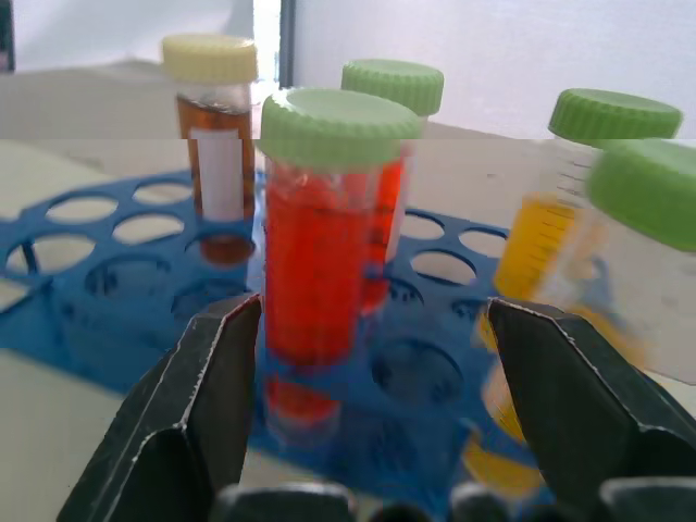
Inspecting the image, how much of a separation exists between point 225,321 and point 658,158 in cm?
8.7

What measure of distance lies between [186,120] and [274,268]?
0.093m

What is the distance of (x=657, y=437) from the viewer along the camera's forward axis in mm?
57

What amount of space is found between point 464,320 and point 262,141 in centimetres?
10.4

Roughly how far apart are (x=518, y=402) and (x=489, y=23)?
84.1 cm

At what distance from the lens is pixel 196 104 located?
0.552 feet

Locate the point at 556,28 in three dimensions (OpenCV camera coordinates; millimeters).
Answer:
(362, -392, 722)

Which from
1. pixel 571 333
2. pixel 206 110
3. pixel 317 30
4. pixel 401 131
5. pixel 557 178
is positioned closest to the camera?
pixel 571 333

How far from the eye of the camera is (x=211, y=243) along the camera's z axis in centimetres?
18.7

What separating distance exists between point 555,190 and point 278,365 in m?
0.104

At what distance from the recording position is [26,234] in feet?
0.559

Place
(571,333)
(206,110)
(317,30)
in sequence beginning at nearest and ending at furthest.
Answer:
(571,333)
(206,110)
(317,30)

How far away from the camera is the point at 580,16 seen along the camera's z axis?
70.1cm

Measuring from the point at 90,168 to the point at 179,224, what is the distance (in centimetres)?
20.9

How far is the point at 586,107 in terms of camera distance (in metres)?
0.124

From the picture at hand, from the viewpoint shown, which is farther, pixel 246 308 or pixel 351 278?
pixel 351 278

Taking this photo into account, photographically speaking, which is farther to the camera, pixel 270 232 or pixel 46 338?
pixel 46 338

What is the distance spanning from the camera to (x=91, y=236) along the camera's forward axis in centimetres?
17.7

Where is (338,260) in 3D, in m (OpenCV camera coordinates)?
(-0.001, 0.000, 0.112)

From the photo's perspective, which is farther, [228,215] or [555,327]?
[228,215]

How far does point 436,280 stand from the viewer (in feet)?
0.604

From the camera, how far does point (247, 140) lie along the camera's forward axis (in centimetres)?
18.5

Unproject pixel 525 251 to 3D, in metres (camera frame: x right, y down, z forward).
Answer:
(0.065, -0.003, 0.153)
